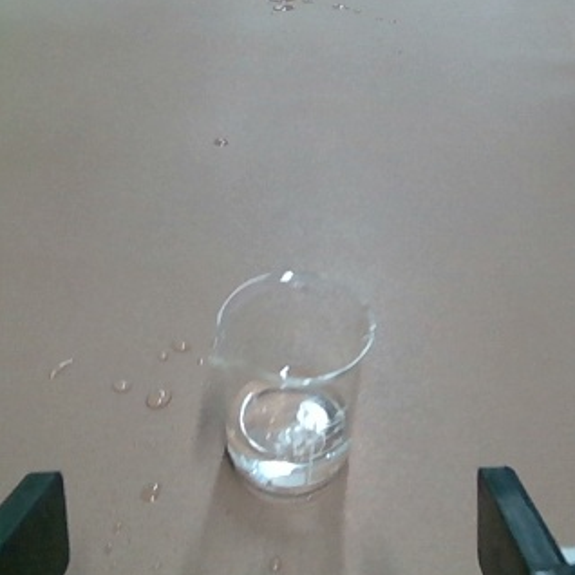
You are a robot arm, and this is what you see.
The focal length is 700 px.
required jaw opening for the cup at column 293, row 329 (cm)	6
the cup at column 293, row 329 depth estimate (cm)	30
